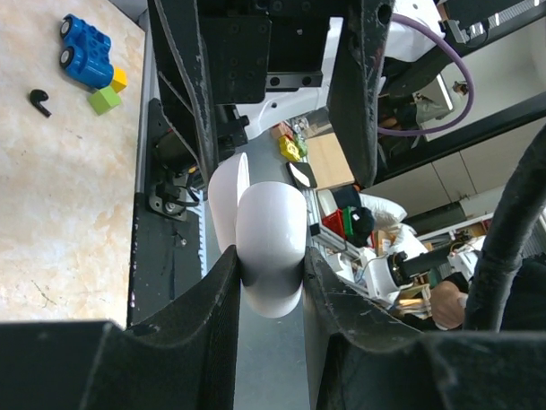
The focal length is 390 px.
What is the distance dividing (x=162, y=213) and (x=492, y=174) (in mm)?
4648

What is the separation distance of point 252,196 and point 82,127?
428mm

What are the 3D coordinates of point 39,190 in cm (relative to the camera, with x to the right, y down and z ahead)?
(-24.2, -1.5, 39.8)

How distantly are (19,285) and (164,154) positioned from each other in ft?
0.850

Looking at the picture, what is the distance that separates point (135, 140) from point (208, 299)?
505 millimetres

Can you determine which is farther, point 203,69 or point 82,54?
point 82,54

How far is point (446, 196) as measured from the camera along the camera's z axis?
4.515 metres

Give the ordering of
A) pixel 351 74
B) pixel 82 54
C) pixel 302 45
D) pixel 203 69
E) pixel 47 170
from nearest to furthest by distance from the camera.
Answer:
pixel 203 69, pixel 351 74, pixel 302 45, pixel 47 170, pixel 82 54

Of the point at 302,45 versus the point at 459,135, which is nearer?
the point at 302,45

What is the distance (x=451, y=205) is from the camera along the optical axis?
4636mm

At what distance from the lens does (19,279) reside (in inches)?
13.79

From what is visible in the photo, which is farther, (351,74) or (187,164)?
(187,164)

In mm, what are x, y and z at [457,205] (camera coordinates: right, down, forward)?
(2207, 0, 4615)

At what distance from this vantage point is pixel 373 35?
0.593 feet

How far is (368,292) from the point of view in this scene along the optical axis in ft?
3.578

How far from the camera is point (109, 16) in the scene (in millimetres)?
602

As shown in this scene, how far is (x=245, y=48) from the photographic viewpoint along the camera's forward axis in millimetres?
208

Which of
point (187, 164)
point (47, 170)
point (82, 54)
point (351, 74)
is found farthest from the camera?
point (187, 164)

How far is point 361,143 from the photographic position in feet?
0.604

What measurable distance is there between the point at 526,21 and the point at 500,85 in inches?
25.87

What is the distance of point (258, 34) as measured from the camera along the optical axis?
0.667ft

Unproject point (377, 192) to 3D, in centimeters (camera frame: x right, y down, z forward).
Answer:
(120.0, -14.5, 447.9)

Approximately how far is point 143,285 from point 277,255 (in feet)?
1.263
